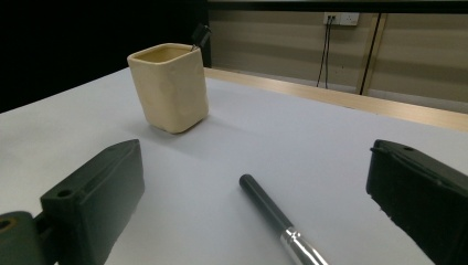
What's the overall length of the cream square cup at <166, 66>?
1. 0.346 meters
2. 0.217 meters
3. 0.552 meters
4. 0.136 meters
4

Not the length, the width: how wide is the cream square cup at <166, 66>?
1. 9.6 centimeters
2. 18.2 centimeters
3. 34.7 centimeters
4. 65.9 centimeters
1

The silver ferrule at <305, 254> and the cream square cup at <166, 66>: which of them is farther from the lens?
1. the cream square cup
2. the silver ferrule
1

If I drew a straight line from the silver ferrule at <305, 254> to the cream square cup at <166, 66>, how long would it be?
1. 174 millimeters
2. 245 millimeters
2

